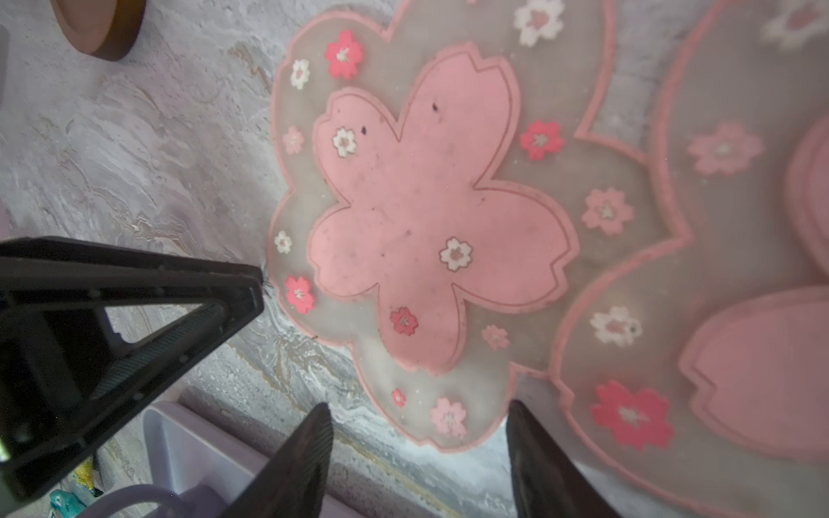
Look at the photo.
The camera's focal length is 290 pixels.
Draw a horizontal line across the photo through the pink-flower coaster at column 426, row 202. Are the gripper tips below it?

yes

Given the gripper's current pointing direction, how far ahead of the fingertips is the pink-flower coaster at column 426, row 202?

3.2 centimeters

